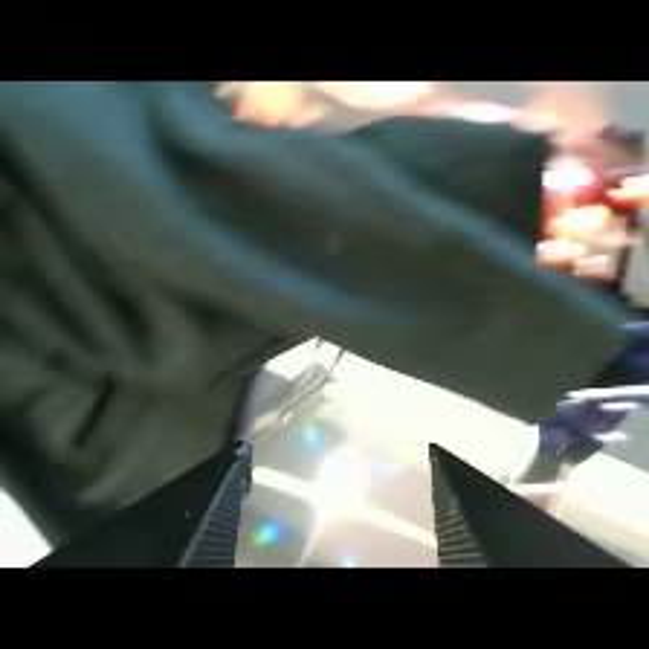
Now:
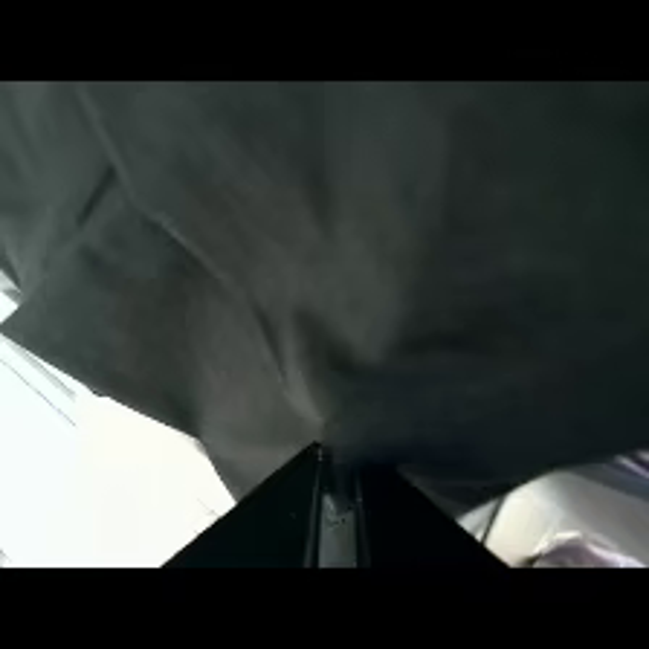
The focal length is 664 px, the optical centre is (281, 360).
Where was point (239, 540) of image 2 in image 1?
on the gripper
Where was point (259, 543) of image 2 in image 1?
on the gripper
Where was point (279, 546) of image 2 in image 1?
on the gripper
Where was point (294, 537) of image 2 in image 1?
on the gripper
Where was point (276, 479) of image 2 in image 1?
on the gripper
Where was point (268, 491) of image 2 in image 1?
on the gripper
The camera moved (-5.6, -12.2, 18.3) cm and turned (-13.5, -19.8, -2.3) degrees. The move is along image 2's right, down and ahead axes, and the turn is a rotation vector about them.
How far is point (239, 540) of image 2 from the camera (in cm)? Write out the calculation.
In image 1: it moves with the camera, so can't triangulate
Estimated depth ≈ 11.1 cm
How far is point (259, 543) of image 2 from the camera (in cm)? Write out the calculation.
In image 1: it moves with the camera, so can't triangulate
Estimated depth ≈ 11.0 cm
